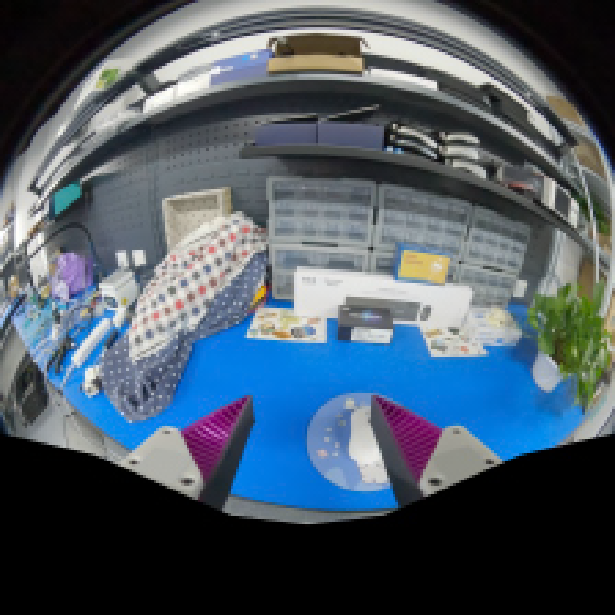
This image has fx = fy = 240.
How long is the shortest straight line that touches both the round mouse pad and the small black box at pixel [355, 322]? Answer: Around 16.5 centimeters.
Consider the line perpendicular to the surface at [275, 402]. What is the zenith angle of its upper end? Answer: Around 0°.
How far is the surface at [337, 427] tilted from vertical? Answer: Around 89°.
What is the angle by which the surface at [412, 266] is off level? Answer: Around 89°.
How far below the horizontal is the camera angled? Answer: Around 33°.
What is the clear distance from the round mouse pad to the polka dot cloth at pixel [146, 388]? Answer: Around 27.6 centimeters.
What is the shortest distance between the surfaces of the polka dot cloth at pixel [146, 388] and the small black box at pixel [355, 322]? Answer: Around 22.8 centimeters.
